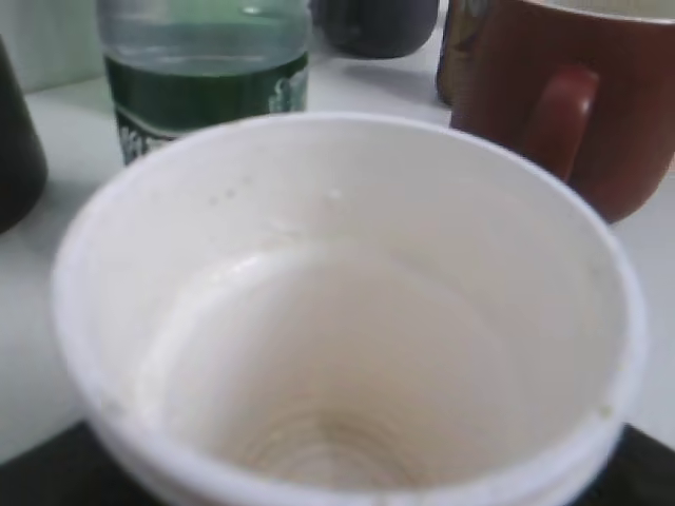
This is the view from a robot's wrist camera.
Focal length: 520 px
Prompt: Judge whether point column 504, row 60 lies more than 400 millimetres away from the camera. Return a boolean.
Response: false

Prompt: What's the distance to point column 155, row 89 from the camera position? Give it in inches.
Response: 5.2 inches

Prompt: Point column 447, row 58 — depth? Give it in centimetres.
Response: 30.8 centimetres

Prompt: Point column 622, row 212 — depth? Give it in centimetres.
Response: 20.4 centimetres

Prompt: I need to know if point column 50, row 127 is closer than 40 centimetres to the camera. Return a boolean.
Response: true

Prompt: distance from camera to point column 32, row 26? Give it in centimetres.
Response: 29.8 centimetres

